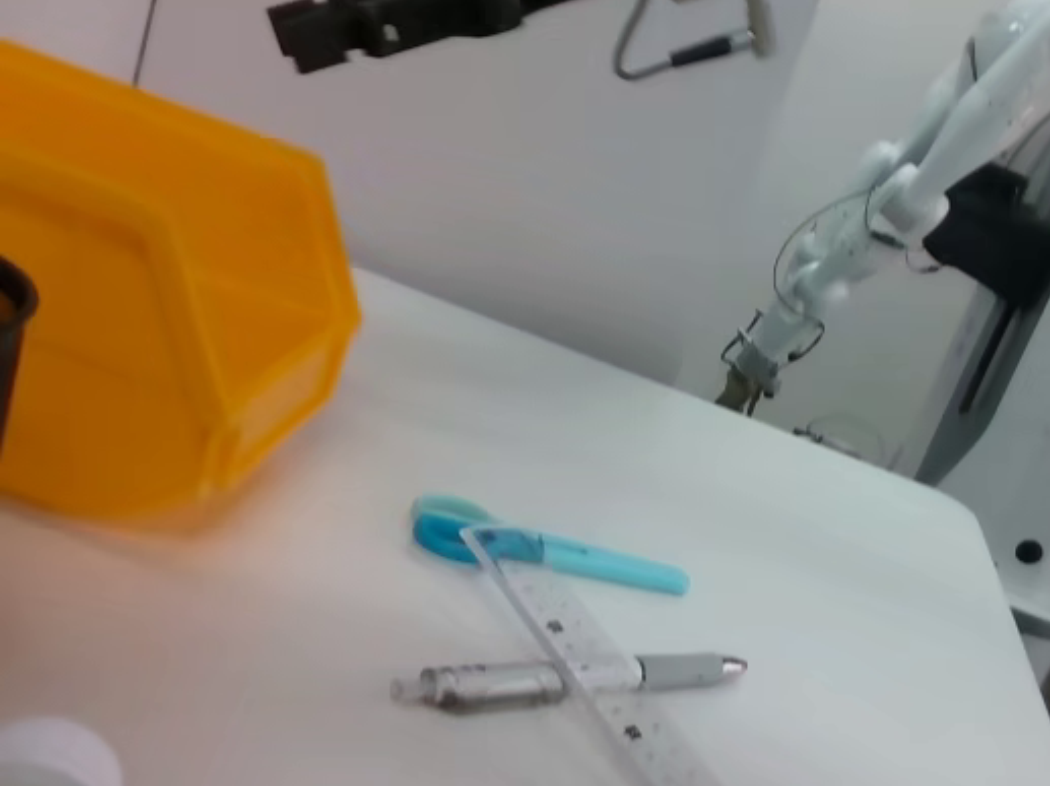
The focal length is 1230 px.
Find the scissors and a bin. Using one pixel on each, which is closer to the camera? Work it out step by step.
Scissors: pixel (539, 549), depth ≈ 50.3 cm
Bin: pixel (143, 346), depth ≈ 38.9 cm
Compare the depths: 38.9 < 50.3
Answer: bin
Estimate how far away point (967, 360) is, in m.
2.083
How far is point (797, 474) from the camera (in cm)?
71.8
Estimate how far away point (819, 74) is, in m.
2.373
